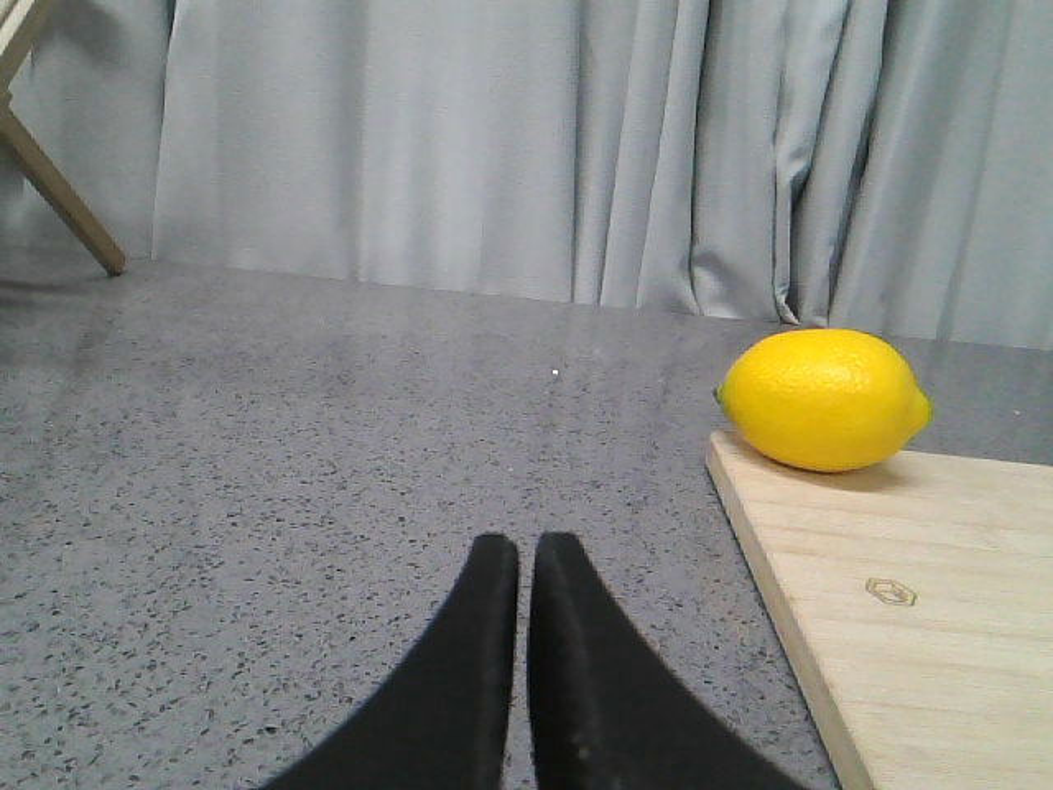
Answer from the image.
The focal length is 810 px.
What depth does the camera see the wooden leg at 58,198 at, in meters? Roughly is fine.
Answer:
roughly 0.57m
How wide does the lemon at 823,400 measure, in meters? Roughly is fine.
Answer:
roughly 0.08m
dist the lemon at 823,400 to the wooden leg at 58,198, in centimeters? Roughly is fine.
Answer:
roughly 52cm
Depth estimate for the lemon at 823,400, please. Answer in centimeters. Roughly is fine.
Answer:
roughly 35cm
